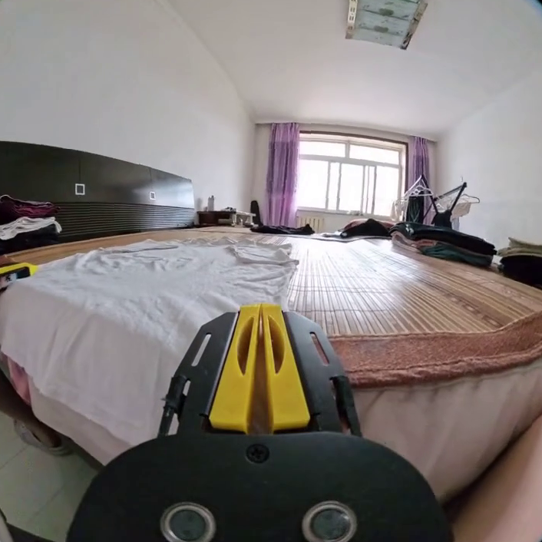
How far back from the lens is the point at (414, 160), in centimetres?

Around 355.9 centimetres.

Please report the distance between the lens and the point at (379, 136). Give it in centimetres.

The camera is 364.9 centimetres from the point at (379, 136).

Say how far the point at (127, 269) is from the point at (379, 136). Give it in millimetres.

That's roughly 4983 millimetres.

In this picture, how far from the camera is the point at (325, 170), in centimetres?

About 414.3 centimetres from the camera.

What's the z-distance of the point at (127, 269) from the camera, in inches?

Close to 14.7 inches.

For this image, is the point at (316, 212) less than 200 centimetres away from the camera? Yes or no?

no

